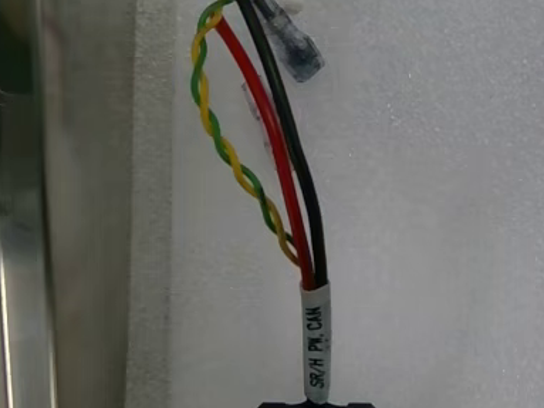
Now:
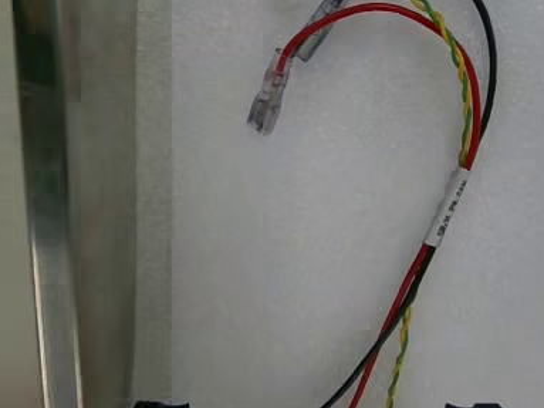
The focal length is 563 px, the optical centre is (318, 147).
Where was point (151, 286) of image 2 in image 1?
[146, 338]
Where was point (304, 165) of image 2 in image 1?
[333, 198]
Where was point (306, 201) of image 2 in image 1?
[333, 240]
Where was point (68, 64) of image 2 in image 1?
[50, 74]
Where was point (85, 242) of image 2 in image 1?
[68, 291]
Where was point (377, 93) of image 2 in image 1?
[422, 113]
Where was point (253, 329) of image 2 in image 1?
[267, 389]
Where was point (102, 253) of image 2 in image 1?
[89, 303]
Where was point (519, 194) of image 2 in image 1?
out of view
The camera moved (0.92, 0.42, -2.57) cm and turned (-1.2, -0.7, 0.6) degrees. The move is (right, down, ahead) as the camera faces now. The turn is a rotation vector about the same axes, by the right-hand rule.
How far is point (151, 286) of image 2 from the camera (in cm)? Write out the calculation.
Same point in image 1: (146, 338)
Lens distortion: small
With the camera's turn undone = (146, 338) rotated by (1.2, 0.7, -0.6) degrees = (157, 326)
Parallax in y = 326 − 286 = 40 px
Pixels from centre = 326 − 147 = 179 px
Depth = (focal length × move down − pixels from centre × move ahead) / parallax = (563 × 0.42 − 179 × (-2.57)) / 40 = (236.46 − (-460.03)) / 40 = 696.49 / 40 = 17.4 cm
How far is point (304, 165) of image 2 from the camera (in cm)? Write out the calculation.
Same point in image 1: (333, 198)
Lens distortion: small
With the camera's turn undone = (333, 198) rotated by (1.2, 0.7, -0.6) degrees = (340, 186)
Parallax in x = 340 − 304 = 36 px
Pixels from centre = 340 − 318 = 22 px
Depth = (focal length × move right − pixels from centre × move ahead) / parallax = (563 × 0.92 − 22 × (-2.57)) / 36 = (517.96 − (-56.54)) / 36 = 574.5 / 36 = 16.0 cm
